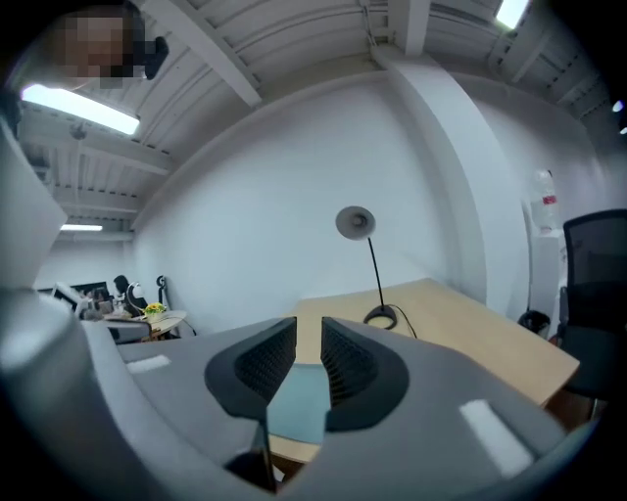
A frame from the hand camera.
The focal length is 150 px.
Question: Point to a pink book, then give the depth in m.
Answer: This image doesn't seem to have a pink book in it.

